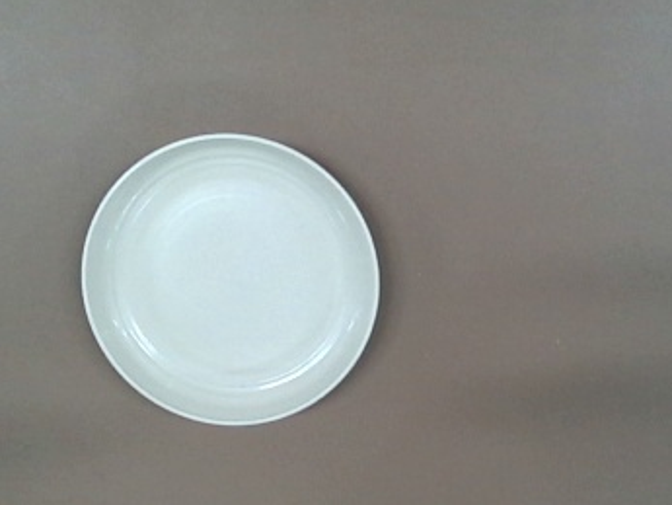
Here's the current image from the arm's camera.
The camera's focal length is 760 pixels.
From the lens, the beige plate at (228,279) is about 0.52 m away.
Looking through the camera, the spot at (363,445) is about 0.54 m away.
A straight line from the beige plate at (228,279) to the spot at (363,445) would be 0.16 m long.
From the look of it, the spot at (341,73) is 0.50 m from the camera.
As the crow flies, the spot at (71,383) to the spot at (341,73) is 0.29 m.
The 3D distance between the spot at (223,451) and the spot at (318,463) comes to 0.07 m.
The distance between the camera and the spot at (298,84) comes out to 0.50 m.
The camera sees the spot at (318,463) at a depth of 0.55 m.
